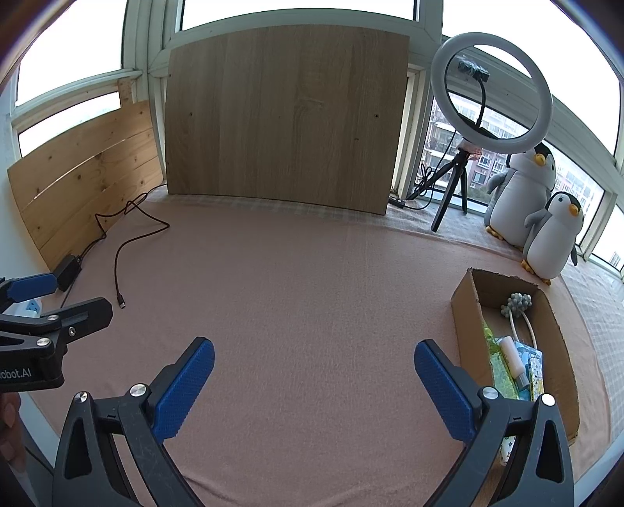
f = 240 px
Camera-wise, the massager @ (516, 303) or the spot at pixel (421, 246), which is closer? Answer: The massager @ (516, 303).
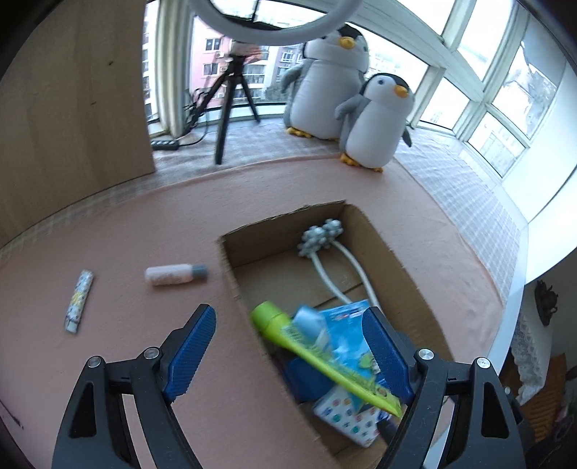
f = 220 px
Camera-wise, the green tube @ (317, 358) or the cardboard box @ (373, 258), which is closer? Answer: The green tube.
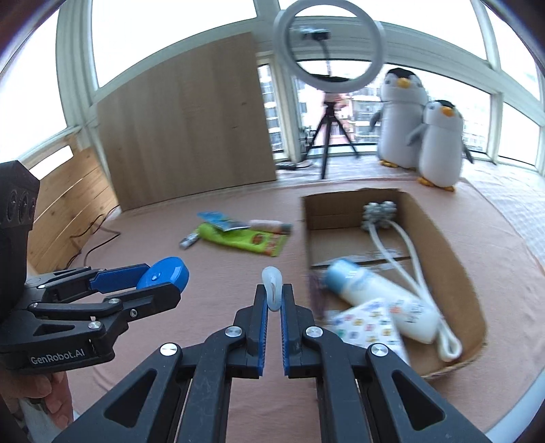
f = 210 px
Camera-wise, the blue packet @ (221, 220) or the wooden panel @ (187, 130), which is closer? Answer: The blue packet.
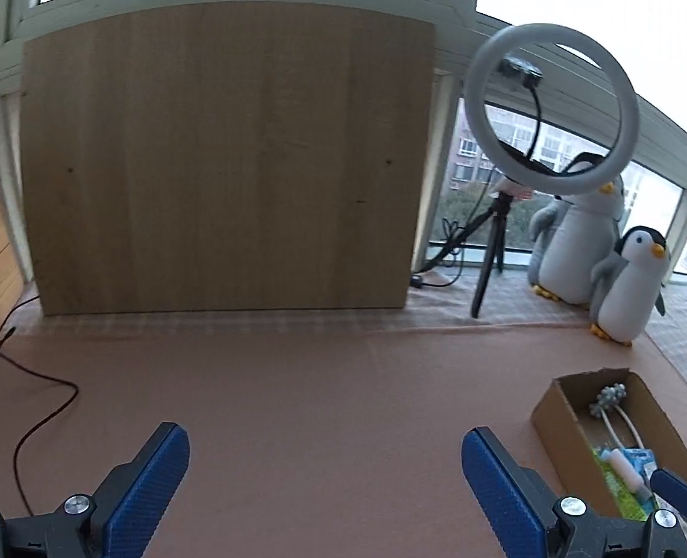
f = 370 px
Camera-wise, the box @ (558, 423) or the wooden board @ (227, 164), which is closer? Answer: The box.
